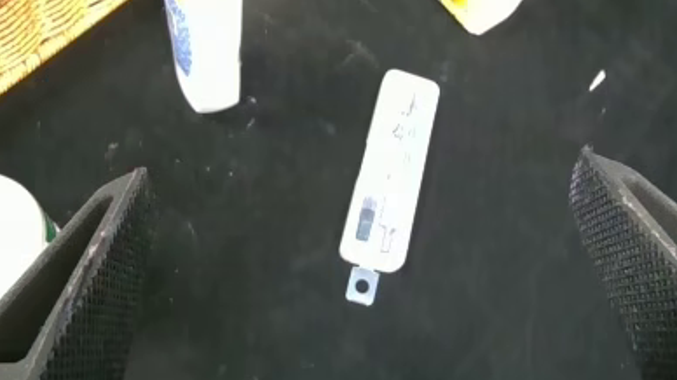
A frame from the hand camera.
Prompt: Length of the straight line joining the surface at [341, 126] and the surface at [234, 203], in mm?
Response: They're about 81 mm apart.

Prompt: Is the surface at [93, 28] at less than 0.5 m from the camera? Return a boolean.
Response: True

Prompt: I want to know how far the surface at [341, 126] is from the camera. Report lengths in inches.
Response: Depth: 13.5 in.

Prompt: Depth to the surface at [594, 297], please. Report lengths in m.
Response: It's 0.328 m away.

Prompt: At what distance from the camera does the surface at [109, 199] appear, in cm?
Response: About 10.4 cm from the camera.

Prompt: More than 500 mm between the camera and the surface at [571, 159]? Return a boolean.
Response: False

